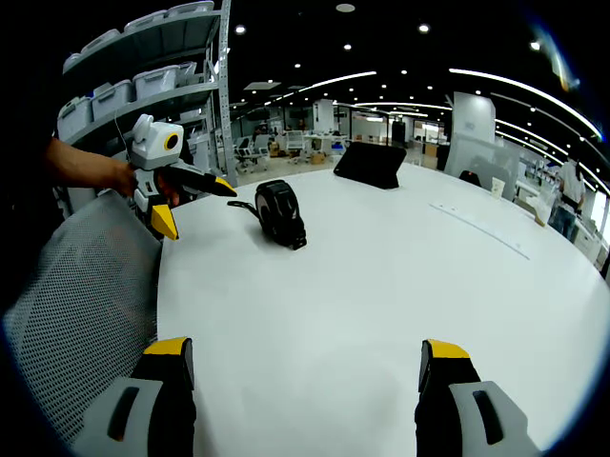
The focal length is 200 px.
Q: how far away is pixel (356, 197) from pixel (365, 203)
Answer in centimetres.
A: I'd say 3.7 centimetres.
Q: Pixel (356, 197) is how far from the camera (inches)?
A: About 18.4 inches from the camera.
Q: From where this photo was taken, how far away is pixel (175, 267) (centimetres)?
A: Its depth is about 26.2 centimetres.
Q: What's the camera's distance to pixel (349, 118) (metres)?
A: 4.898 metres, roughly.
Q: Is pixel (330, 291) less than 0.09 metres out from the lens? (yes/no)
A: No
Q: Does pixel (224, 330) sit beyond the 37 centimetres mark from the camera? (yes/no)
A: No
